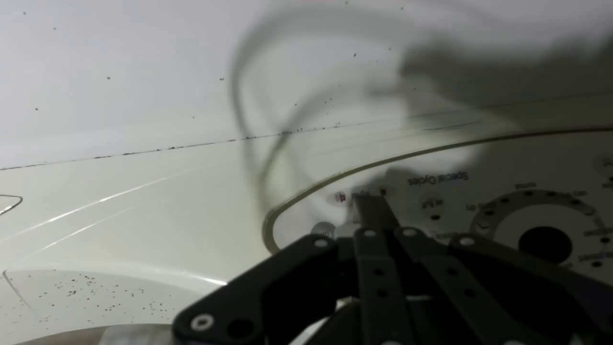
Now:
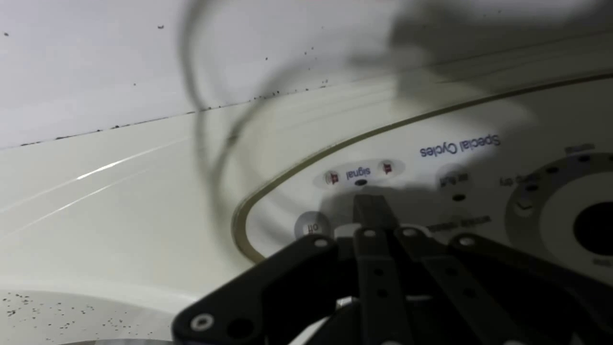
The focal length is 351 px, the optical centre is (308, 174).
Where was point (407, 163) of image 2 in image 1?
[398, 189]
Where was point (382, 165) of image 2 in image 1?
[379, 189]
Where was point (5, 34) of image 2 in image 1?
[107, 78]
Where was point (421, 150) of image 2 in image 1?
[409, 180]
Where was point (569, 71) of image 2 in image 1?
[521, 127]
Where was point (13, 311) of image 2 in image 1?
[74, 291]
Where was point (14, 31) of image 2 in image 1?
[115, 75]
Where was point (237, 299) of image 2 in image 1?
on the gripper
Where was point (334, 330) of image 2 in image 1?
on the gripper
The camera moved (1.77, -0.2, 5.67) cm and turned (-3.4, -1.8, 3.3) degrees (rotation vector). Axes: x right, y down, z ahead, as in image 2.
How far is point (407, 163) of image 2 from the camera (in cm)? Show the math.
Same point in image 1: (398, 189)
Lens distortion: small
Corrected for the turn = (398, 189) rotated by (3.4, 1.8, -3.3) degrees = (410, 163)
Disparity in x = 410 − 407 = 3 px, too small to triangulate
Depth by eye ≈ 18.2 cm
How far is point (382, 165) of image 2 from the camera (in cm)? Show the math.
Same point in image 1: (379, 189)
Lens distortion: small
Corrected for the turn = (379, 189) rotated by (3.4, 1.8, -3.3) degrees = (391, 164)
Disparity in x = 391 − 382 = 9 px, too small to triangulate
Depth by eye ≈ 18.3 cm
